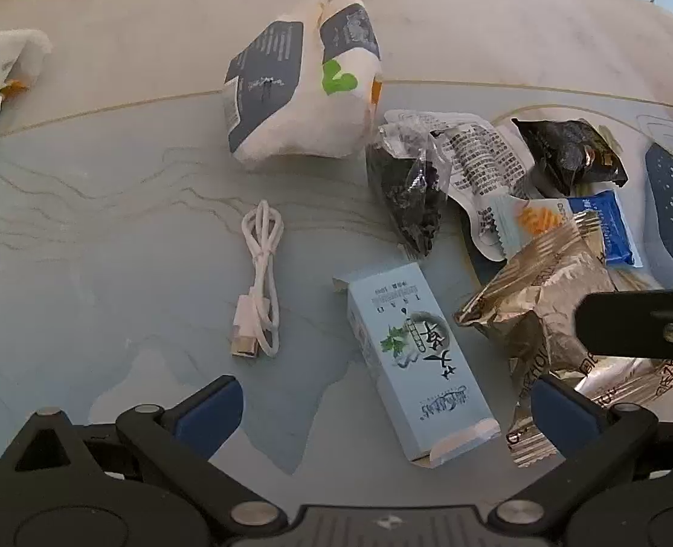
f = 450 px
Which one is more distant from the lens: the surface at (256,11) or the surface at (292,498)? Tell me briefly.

It would be the surface at (256,11).

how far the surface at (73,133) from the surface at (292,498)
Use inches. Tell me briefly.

About 9.9 inches apart.

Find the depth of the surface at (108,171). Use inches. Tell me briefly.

The surface at (108,171) sits about 9.3 inches away.

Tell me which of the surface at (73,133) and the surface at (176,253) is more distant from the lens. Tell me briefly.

The farther one is the surface at (73,133).

